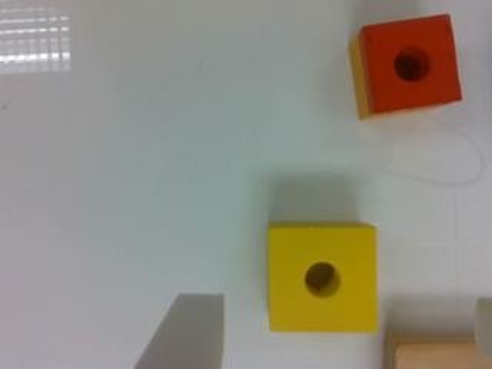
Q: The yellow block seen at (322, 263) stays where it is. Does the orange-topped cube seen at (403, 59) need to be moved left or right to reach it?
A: Left.
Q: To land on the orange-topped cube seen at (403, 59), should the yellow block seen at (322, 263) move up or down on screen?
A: Up.
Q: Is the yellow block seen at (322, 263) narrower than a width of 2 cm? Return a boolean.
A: False
